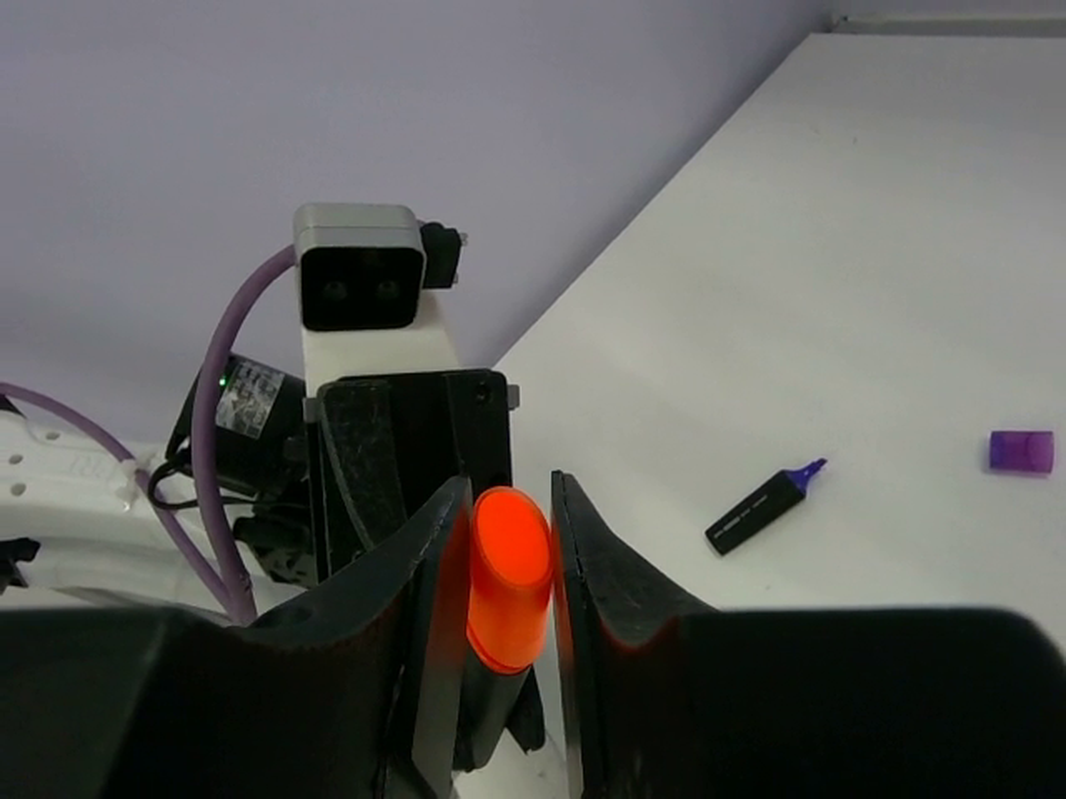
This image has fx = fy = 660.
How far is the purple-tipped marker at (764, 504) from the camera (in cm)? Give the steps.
Physical span ≈ 9.9 cm
Edges: (711, 545), (825, 460)
Span in the image = √((825 - 711)² + (545 - 460)²) = 142 px
Distance from the camera = focal length · physical span / span in the image = 660 · 9.9 / 142 = 46.0 cm
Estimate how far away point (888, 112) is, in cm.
60.8
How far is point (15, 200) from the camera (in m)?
0.521
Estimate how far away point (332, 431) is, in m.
0.213
